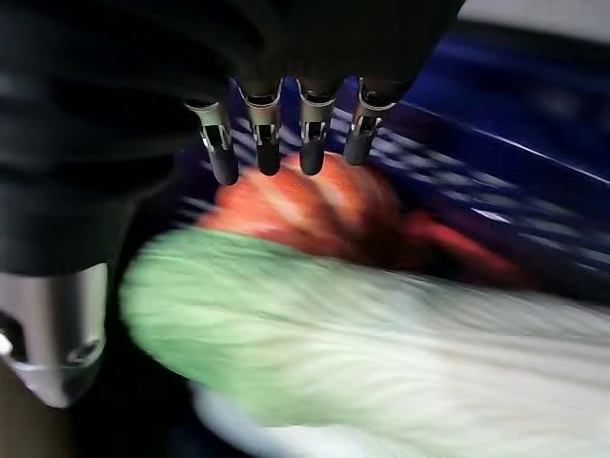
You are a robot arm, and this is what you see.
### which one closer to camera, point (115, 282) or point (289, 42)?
Point (289, 42).

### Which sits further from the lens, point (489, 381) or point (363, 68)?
Point (489, 381).

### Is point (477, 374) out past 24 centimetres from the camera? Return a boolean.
False

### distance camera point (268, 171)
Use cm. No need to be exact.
Approximately 17 centimetres.

